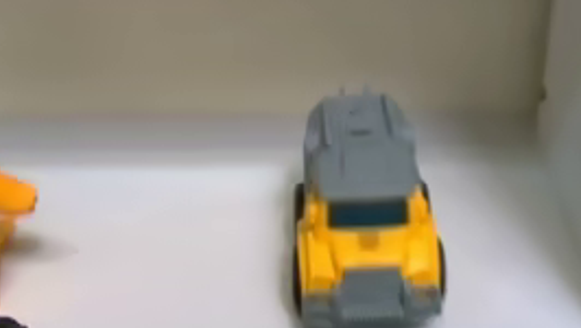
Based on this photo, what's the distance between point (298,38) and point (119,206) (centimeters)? Approximately 14.0cm.
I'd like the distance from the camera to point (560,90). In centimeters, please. Approximately 34.9cm.
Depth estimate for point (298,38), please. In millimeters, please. Approximately 417mm.
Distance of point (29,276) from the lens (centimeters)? Approximately 33.6cm.
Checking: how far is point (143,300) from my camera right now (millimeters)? Approximately 315mm.
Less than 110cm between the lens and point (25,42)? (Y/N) Y.
